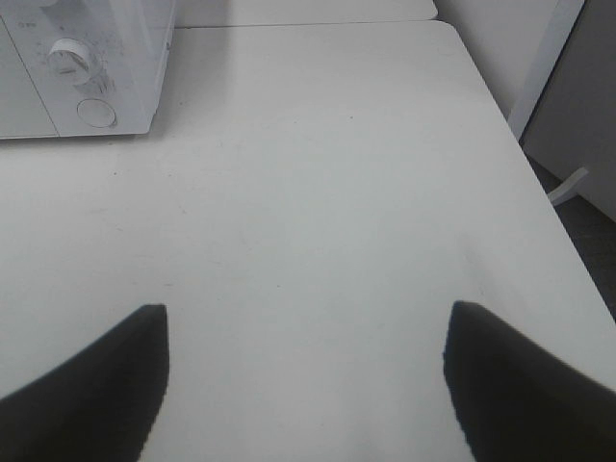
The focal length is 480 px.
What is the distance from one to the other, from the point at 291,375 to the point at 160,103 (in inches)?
14.46

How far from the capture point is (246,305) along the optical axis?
1.305 feet

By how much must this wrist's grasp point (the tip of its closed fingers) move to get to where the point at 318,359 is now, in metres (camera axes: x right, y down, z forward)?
(0.008, 0.081, 0.247)

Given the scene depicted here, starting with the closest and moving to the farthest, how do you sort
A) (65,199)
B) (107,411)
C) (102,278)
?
1. (107,411)
2. (102,278)
3. (65,199)

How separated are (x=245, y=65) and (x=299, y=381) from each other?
421mm

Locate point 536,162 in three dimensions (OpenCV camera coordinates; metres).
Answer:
(0.672, -0.148, 1.423)

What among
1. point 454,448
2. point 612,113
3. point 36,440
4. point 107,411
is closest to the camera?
point 36,440

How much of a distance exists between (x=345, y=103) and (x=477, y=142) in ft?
0.52

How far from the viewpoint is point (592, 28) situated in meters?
1.12

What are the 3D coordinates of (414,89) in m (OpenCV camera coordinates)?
(0.132, -0.152, 0.599)

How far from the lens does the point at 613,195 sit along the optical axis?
49.37 inches

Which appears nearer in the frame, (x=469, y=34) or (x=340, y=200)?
(x=340, y=200)

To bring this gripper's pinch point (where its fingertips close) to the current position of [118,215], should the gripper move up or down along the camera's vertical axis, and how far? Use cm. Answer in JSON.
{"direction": "up", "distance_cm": 2.9}

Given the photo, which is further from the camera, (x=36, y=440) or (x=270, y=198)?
(x=270, y=198)

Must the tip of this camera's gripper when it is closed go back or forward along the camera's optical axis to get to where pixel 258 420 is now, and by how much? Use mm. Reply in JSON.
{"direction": "forward", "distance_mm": 220}

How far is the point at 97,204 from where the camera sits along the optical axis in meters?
0.47

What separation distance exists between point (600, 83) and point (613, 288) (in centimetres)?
49.8

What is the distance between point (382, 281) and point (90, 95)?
329 millimetres

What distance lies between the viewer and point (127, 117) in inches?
19.46

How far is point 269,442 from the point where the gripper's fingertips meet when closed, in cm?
24.6

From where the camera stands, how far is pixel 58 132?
502 mm

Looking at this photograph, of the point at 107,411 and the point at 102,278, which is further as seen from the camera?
the point at 102,278

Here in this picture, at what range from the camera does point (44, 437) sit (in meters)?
0.07

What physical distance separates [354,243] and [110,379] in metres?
0.36

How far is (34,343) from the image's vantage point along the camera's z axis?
376 mm

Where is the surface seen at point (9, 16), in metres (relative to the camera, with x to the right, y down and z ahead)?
(-0.250, -0.164, 0.405)

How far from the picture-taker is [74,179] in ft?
1.61
